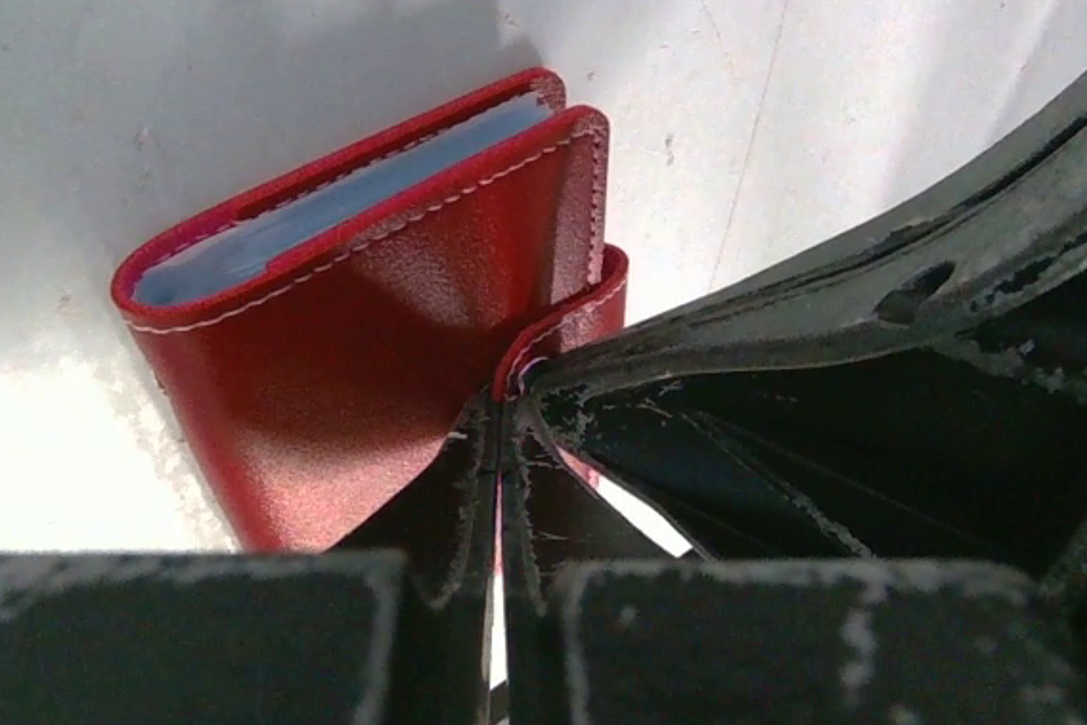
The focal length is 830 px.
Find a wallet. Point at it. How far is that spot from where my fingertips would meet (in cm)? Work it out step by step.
Where the fingertips would meet: pixel (500, 416), depth ≈ 14.9 cm
Wallet: pixel (364, 295), depth ≈ 11.7 cm
Forward = object depth - fingertip depth = 11.7 - 14.9 = -3.2 cm
Right of the fingertips ≈ -1.9 cm
Down from the fingertips ≈ -2.1 cm
Total distance = sqrt(forward^2 + right^2 + down^2) = sqrt((-3.2)^2 + (-1.9)^2 + (-2.1)^2) = 4.3 cm
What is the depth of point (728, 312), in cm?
11.8
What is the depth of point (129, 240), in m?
0.106
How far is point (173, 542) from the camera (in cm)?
14.0
